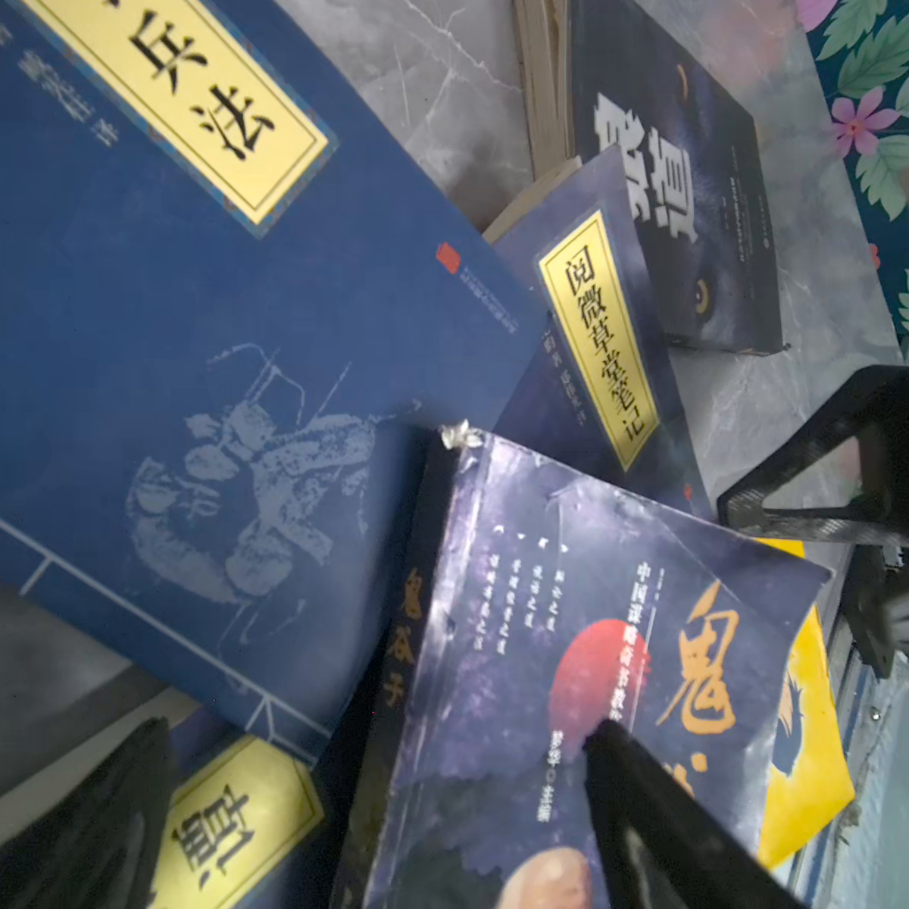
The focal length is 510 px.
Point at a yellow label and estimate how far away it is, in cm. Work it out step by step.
Position in the image: (577, 270)
Endpoints: (568, 234), (633, 461)
Span in the image = √((633 − 568)² + (461 − 234)²) = 236 px
True span ≈ 9.0 cm
Depth = focal length × true span ÷ span in the image = 510 × 9.0 ÷ 236 = 19.4 cm
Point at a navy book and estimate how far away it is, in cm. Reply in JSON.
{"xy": [88, 285], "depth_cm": 10.0}
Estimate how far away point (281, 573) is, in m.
0.110
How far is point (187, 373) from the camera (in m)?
0.105
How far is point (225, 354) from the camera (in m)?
0.109
